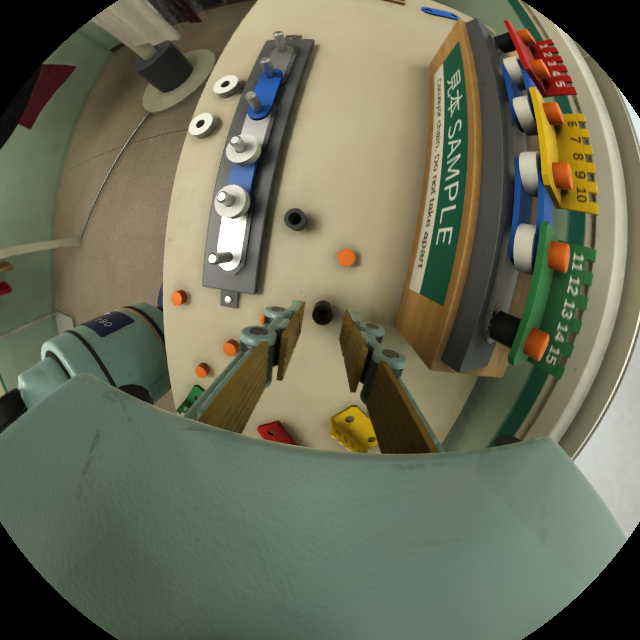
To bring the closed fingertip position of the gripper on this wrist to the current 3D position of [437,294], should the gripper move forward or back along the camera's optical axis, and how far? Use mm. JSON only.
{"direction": "back", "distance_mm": 33}

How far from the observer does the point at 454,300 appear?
0.144m

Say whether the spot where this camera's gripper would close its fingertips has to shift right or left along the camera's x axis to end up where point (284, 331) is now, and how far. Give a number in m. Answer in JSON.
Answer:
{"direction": "left", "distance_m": 0.023}

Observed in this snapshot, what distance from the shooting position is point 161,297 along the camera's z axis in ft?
2.874

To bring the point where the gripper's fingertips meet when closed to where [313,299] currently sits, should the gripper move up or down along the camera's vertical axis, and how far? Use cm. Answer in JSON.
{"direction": "up", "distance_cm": 3.1}

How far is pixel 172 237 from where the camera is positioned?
0.239 metres

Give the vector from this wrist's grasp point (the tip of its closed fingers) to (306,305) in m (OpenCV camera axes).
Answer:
(-0.018, -0.025, 0.062)

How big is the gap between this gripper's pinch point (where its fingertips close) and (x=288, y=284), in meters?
0.082

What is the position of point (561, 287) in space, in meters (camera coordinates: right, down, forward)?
(0.168, -0.023, 0.093)

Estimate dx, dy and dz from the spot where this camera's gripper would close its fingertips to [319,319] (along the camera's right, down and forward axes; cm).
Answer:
(-0.3, -0.8, 4.5)

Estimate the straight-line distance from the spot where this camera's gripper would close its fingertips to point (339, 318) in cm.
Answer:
6.9

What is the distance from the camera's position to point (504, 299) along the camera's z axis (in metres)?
0.126

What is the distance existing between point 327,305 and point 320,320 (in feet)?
0.058

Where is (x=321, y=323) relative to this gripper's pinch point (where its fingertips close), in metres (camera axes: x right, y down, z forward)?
(-0.001, -0.004, 0.042)

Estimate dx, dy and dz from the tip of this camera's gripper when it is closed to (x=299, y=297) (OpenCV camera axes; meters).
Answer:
(-0.026, -0.034, 0.059)

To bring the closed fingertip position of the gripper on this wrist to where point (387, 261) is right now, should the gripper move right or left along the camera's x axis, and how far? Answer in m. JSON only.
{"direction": "right", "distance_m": 0.074}

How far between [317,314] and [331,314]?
0.021 m

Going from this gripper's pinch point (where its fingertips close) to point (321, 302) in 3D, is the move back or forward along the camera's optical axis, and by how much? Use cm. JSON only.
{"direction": "forward", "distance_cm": 4.9}

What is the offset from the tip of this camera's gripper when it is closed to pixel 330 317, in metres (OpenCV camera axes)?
(0.009, -0.011, 0.040)
